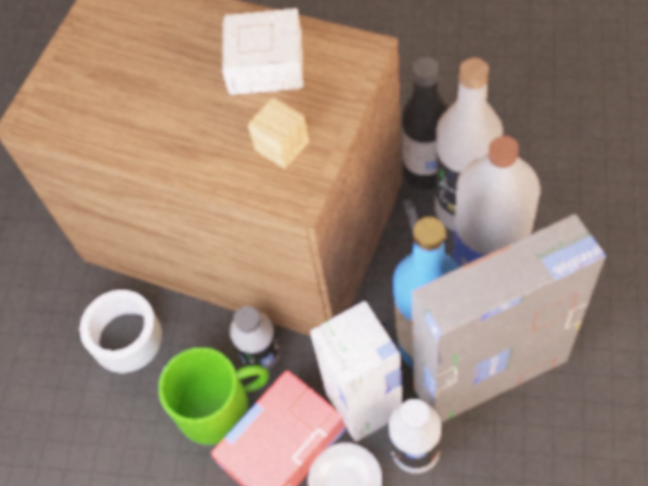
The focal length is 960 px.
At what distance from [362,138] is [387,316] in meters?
0.288

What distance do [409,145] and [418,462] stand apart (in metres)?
0.405

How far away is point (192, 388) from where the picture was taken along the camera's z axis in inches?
48.08

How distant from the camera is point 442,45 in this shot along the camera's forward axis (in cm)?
144.5

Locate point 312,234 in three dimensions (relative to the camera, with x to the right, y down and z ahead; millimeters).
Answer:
(-12, -9, 983)

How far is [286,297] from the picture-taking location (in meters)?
1.158

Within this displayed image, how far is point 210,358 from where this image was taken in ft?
3.845

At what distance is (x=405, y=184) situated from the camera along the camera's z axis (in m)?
1.338

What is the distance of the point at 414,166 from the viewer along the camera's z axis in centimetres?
128.4

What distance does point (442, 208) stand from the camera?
1269 mm

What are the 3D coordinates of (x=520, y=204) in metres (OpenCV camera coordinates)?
(0.209, -0.040, 1.027)

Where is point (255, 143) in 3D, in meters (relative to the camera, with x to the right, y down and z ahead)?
(-0.072, -0.104, 1.006)

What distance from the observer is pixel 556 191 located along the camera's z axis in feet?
4.302

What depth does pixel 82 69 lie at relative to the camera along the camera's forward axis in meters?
1.092
